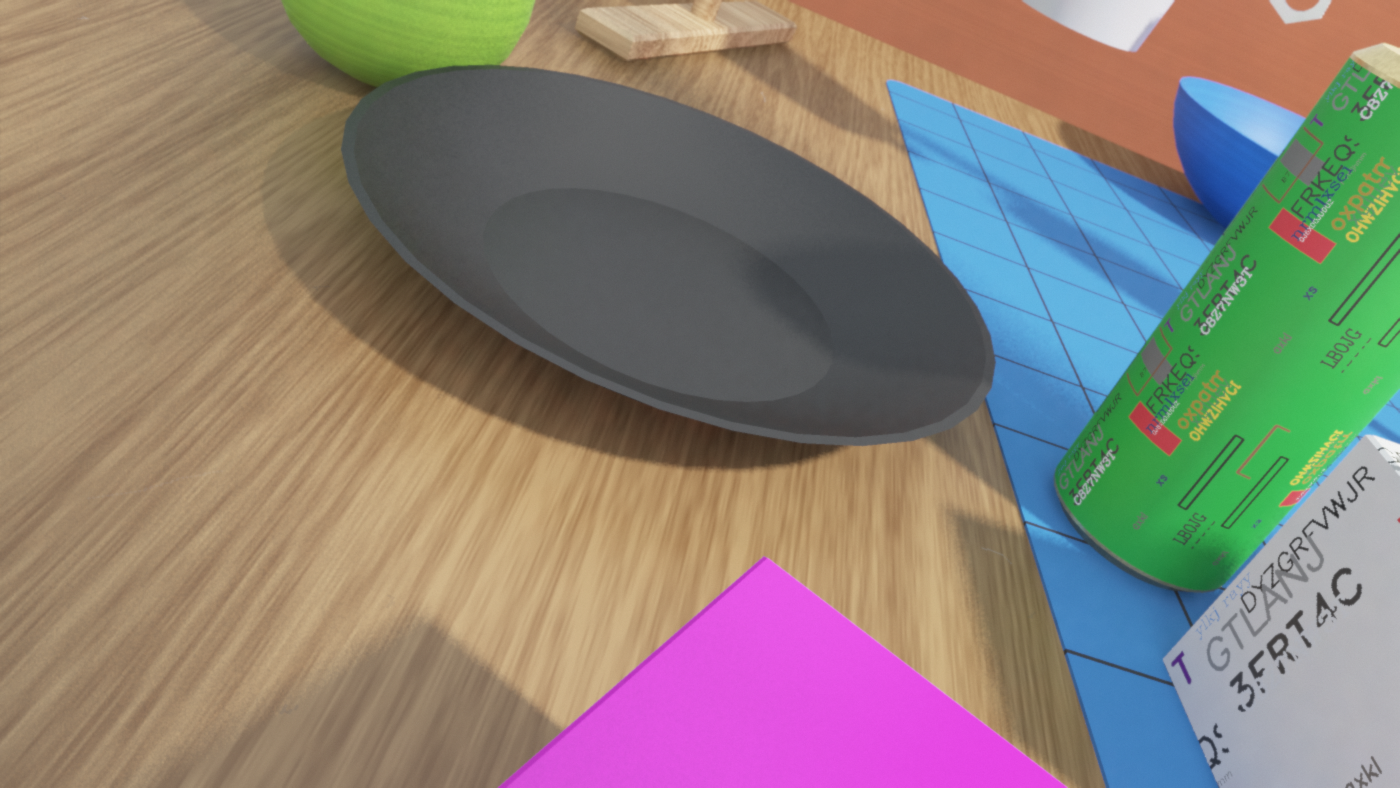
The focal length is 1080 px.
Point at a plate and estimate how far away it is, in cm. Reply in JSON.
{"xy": [668, 255], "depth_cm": 32.7}
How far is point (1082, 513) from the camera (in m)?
0.285
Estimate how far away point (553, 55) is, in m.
0.443
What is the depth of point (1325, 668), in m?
0.211
